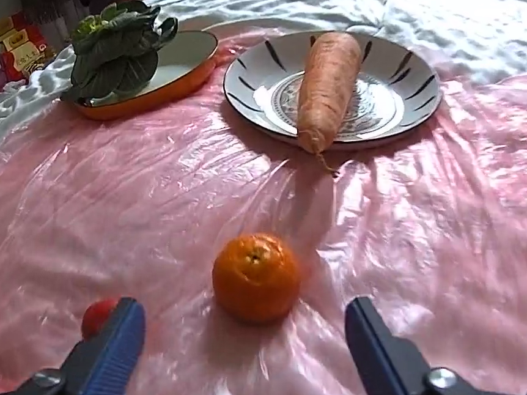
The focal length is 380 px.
Give me the width of the orange at pixel <256, 279>, please.

43 mm

Checking: how far is the plate at pixel <185, 55> from the orange at pixel <256, 279>?

310 mm

Can you tell how far the plate at pixel <185, 55> is from the camera?

396 mm

depth from camera for the orange at pixel <256, 279>

173 mm

